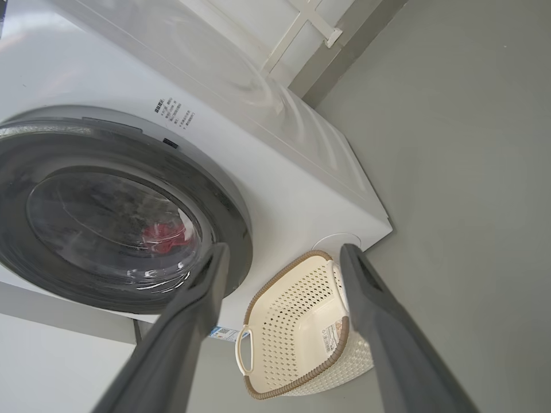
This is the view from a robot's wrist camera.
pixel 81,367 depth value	136 cm
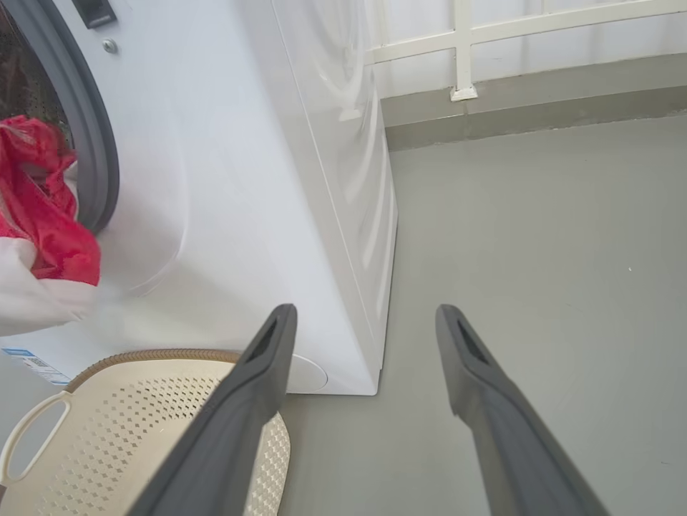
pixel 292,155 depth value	23 cm
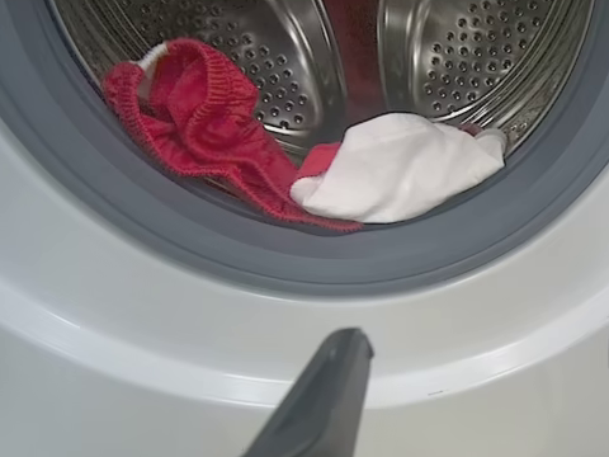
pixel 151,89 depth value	39 cm
